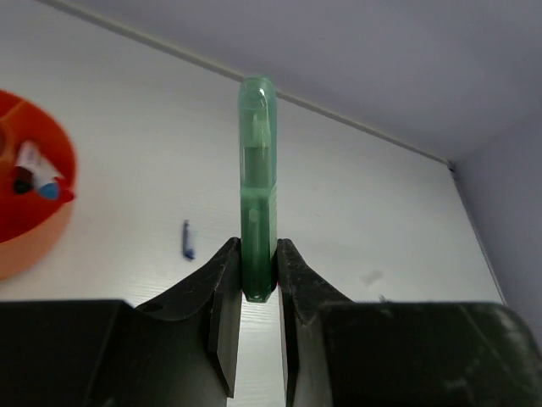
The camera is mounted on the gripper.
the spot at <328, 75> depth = 645 millimetres.
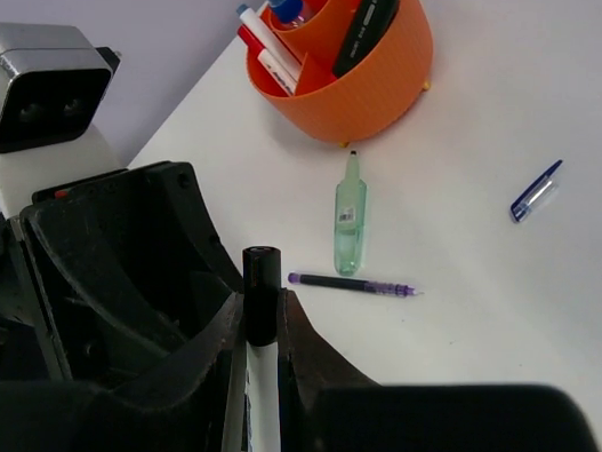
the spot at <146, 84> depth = 606 millimetres.
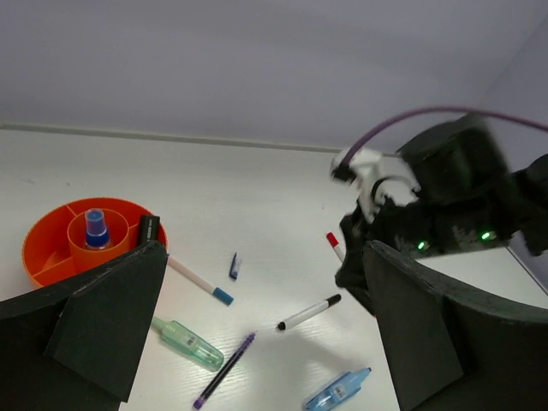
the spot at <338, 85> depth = 760 millimetres.
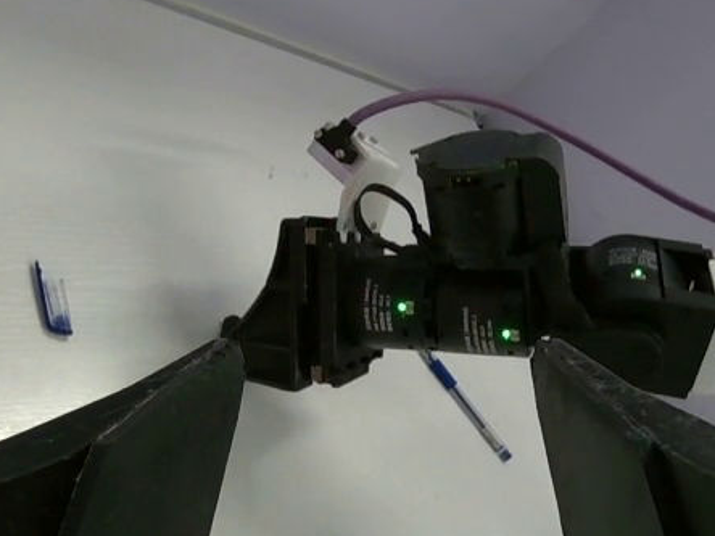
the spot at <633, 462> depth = 82 millimetres.
